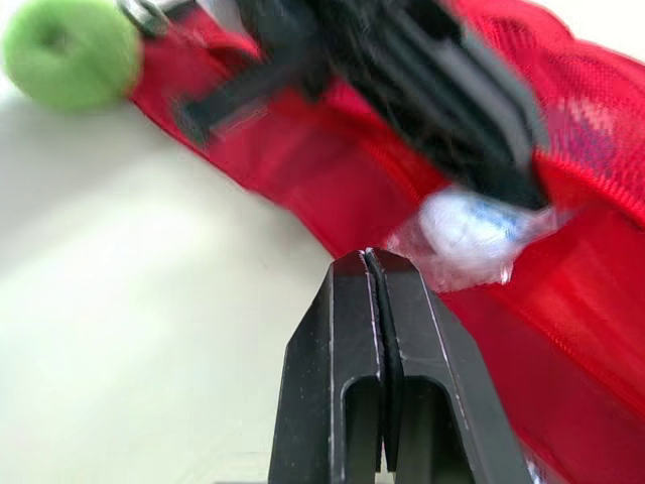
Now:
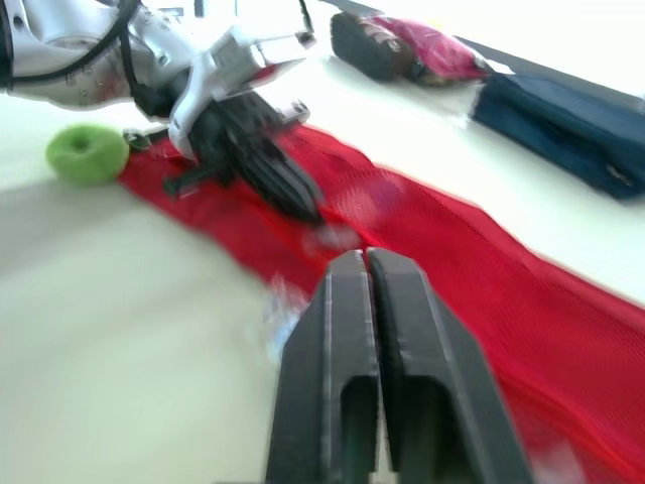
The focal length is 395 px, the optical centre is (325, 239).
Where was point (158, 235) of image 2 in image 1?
[199, 212]
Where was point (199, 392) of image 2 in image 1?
out of view
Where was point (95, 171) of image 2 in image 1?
[84, 85]
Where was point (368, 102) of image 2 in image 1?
out of view
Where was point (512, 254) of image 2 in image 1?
out of view
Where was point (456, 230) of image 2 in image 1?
out of view
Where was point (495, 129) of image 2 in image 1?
out of view
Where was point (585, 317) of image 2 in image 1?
out of view
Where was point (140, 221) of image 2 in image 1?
[166, 181]
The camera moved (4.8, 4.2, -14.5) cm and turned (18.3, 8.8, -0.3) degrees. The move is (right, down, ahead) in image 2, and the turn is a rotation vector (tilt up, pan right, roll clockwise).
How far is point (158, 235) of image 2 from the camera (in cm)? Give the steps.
Same point in image 1: (199, 212)
Lens distortion: small
Corrected for the turn = (199, 212) rotated by (-18.3, -8.8, 0.3) degrees = (122, 342)
Shift in y = 342 - 235 = 107 px
Pixels from centre = 342 - 239 = 103 px
Depth = (focal length · move down - pixels from centre · move ahead) / shift = (395 · 4.2 - 103 · (-14.5)) / 107 = (1659 - (-1493.5)) / 107 = 3152.5 / 107 = 29.5 cm
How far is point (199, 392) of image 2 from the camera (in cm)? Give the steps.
Same point in image 1: out of view, so can't triangulate
Depth ≈ 20.7 cm
